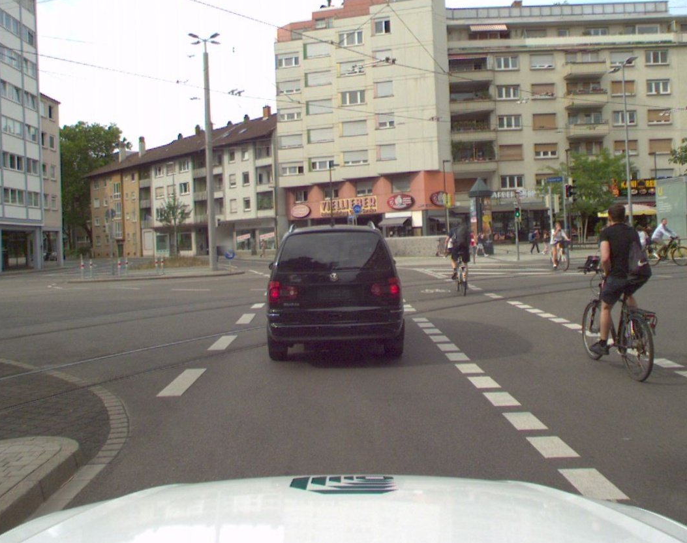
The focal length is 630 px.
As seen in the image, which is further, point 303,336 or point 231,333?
point 231,333

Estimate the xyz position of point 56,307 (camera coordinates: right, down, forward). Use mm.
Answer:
(-7554, 923, 16603)

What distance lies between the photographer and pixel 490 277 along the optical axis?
22.2 m

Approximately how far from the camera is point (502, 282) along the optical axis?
1895 centimetres

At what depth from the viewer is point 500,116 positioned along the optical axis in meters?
58.2

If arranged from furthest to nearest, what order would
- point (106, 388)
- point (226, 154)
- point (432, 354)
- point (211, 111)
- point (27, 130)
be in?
1. point (226, 154)
2. point (27, 130)
3. point (211, 111)
4. point (432, 354)
5. point (106, 388)

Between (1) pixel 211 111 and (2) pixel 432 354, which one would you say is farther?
(1) pixel 211 111

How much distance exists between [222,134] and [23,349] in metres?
71.5

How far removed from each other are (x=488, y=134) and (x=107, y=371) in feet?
176

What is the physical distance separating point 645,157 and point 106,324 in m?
57.3

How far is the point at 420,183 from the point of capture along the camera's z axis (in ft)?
180

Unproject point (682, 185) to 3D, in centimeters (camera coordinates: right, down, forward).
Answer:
(2007, -511, 3769)

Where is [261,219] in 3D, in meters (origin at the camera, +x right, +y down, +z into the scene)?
(-8.68, -5.49, 66.58)

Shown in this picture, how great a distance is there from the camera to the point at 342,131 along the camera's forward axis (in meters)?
58.3

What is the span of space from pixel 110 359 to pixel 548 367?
5701mm

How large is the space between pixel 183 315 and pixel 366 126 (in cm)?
4652

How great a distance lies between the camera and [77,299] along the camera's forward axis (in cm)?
1869

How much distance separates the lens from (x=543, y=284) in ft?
59.5

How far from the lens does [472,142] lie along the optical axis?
57279 millimetres

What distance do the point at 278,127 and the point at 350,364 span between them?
5920 cm

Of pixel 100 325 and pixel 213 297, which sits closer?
pixel 100 325

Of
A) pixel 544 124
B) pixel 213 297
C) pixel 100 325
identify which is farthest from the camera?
pixel 544 124

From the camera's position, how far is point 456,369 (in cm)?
740
